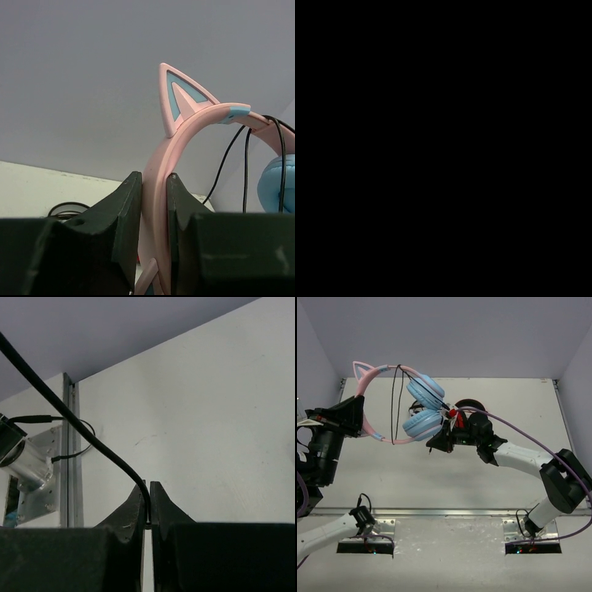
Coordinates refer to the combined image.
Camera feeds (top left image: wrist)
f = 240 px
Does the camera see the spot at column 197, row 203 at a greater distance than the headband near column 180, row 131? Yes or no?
no
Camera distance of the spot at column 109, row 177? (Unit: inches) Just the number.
36.4
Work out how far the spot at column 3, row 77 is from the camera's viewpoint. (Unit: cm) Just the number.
61.8
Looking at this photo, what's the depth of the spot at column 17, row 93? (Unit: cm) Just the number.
65.0
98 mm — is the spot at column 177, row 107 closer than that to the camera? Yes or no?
no
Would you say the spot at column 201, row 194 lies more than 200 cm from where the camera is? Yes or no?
no
